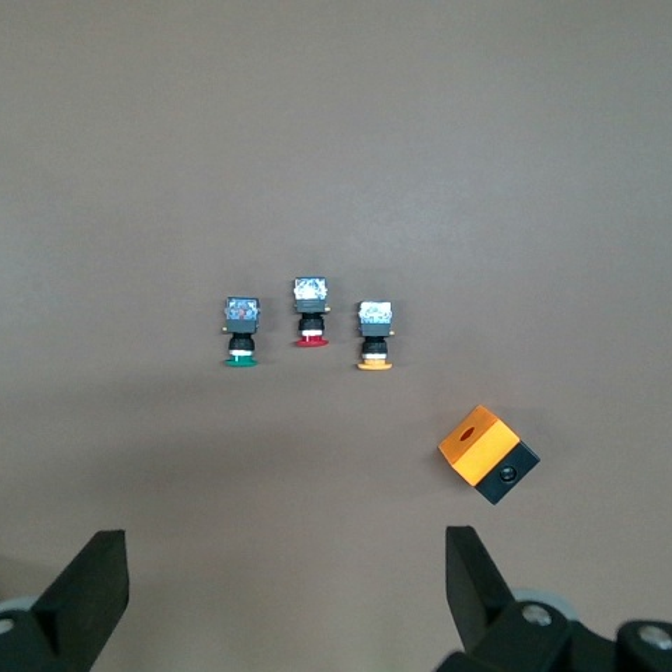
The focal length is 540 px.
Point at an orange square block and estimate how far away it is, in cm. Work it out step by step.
Position in the image: (482, 440)
Edge pixels: (454, 468), (501, 420)
Apparent size = √((501 - 454)² + (468 - 420)²) = 67 px
True size ≈ 7.1 cm
Distance from the camera = focal length × true size / apparent size = 540 × 7.1 / 67 = 57.2 cm
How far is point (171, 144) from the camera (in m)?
0.62
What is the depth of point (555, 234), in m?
0.62
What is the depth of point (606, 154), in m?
0.61
